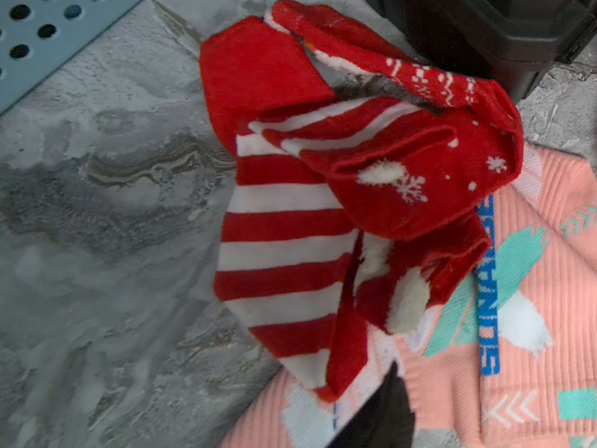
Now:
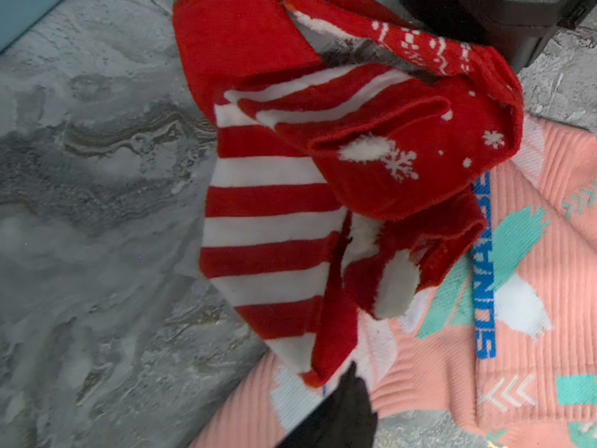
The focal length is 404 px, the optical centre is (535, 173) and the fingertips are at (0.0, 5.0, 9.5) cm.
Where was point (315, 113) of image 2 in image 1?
[334, 142]
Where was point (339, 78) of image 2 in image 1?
[353, 110]
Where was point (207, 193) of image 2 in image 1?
[224, 219]
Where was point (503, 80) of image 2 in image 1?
[505, 110]
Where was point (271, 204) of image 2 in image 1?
[285, 228]
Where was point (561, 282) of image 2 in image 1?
[560, 299]
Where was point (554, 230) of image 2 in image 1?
[553, 249]
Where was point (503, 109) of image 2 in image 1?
[505, 137]
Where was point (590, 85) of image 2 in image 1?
[582, 115]
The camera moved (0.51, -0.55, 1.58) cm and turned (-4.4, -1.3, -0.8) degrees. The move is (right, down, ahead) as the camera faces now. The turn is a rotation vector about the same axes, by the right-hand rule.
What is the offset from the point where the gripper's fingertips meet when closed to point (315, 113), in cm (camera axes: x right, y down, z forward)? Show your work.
Match in image 1: (334, 142)
Lens distortion: small
Corrected for the turn = (334, 142) rotated by (4.4, 1.3, 0.8) degrees = (344, 108)
Parallax in x = 344 − 315 = 29 px
Pixels from centre = 344 − 535 = -191 px
Depth = (focal length × move right − pixels from centre × move ahead) ÷ parallax = (404 × 0.51 − (-191) × 1.58) ÷ 29 = (206.04 − (-301.78)) ÷ 29 = 507.82 ÷ 29 = 17.5 cm
Right of the camera ≈ -9.5 cm
Down from the camera ≈ -2.4 cm
From the fingertips = (right, down, depth) − fingertips = (-9.5, -2.4, 17.5) − (0.0, 5.0, 9.5) = (-9.5, -7.4, 8.0) cm
Would the fingertips close on that exact spot? no
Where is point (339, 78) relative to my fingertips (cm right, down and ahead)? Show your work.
Match in image 1: (353, 110)
Lens distortion: small
Corrected for the turn = (353, 110) rotated by (4.4, 1.3, 0.8) degrees = (362, 76)
Parallax in x = 362 − 339 = 23 px
Pixels from centre = 362 − 535 = -173 px
Depth = (focal length × move right − pixels from centre × move ahead) ÷ parallax = (404 × 0.51 − (-173) × 1.58) ÷ 23 = (206.04 − (-273.34)) ÷ 23 = 479.38 ÷ 23 = 20.8 cm
Right of the camera ≈ -10.1 cm
Down from the camera ≈ -4.6 cm
From the fingertips = (right, down, depth) − fingertips = (-10.1, -4.6, 20.8) − (0.0, 5.0, 9.5) = (-10.1, -9.6, 11.3) cm
Would the fingertips close on that exact spot? no
